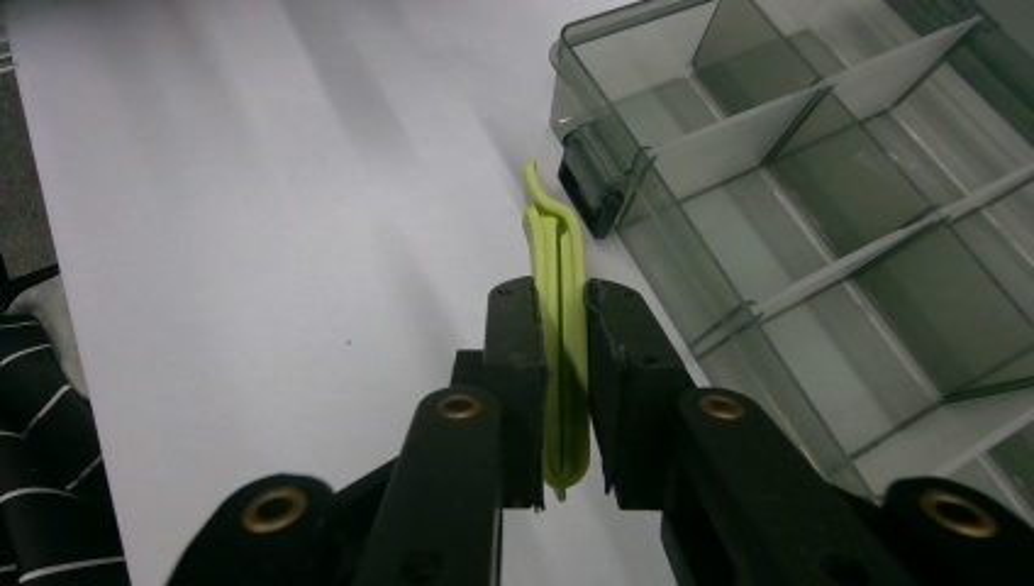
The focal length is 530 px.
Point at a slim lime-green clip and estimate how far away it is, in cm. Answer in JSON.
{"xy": [557, 321], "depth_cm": 9.8}
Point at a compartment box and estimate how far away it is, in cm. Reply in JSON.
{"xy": [840, 233], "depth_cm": 17.1}
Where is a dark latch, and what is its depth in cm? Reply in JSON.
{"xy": [591, 186], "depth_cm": 15.5}
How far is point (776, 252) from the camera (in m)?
0.18
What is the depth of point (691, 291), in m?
0.14
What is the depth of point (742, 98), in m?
0.18
